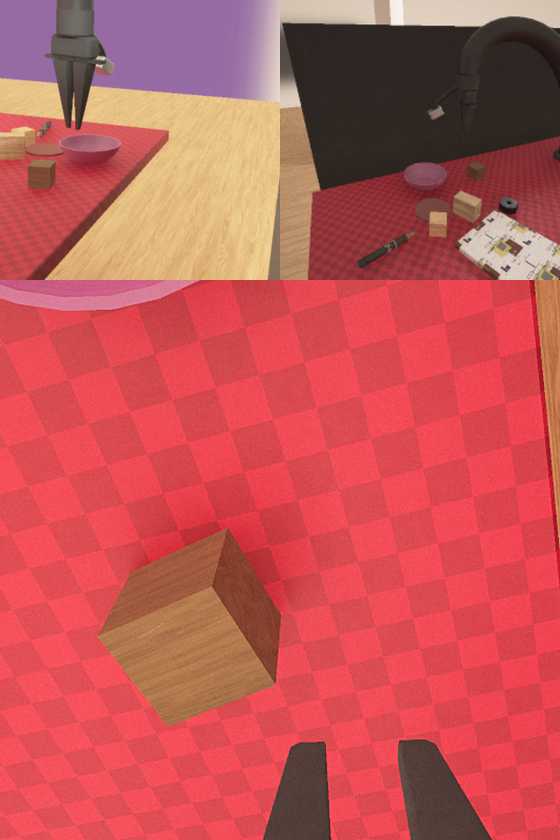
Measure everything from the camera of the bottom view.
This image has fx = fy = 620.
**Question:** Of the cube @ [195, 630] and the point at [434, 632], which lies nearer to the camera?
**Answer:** The cube @ [195, 630]

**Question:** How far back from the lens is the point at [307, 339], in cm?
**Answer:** ~18.8 centimeters

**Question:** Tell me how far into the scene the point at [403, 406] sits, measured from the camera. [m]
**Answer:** ~0.196 meters

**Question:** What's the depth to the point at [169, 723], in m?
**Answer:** ~0.209 meters

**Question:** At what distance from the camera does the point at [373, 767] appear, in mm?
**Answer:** ~270 millimeters

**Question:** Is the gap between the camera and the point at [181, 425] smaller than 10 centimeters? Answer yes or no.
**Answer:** No

